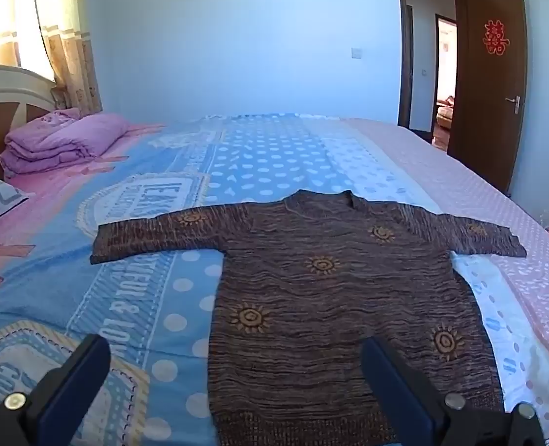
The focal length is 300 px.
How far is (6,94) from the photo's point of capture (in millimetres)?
837

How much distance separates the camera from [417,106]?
3832 millimetres

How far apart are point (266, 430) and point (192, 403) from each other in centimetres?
8.3

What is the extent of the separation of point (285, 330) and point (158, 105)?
2.382 metres

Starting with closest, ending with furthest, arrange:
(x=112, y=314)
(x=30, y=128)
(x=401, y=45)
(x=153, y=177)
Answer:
(x=112, y=314), (x=153, y=177), (x=30, y=128), (x=401, y=45)

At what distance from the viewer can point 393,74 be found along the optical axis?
2.267 meters

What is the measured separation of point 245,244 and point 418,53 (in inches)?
173.91

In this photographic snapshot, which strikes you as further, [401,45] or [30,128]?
[401,45]

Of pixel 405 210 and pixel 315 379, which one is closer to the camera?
pixel 315 379

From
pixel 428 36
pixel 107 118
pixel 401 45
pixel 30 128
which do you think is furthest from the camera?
pixel 428 36

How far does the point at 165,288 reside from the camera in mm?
405

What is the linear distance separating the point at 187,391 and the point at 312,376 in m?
0.137

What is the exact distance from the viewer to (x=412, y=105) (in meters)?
3.823

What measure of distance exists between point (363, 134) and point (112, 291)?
47.01 inches

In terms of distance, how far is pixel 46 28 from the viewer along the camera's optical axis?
970mm

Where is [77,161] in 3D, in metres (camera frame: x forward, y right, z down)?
(0.947, -0.730, -0.252)

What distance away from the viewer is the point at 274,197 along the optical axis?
0.681 m

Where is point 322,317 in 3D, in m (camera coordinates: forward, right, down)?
(0.368, 0.063, 0.119)

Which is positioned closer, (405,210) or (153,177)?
(405,210)

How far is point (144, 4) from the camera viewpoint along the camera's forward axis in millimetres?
1789

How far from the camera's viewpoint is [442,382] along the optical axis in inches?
11.12

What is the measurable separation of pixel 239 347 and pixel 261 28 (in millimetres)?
2398

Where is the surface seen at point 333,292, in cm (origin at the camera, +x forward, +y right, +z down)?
(40.3, 8.4, 9.4)
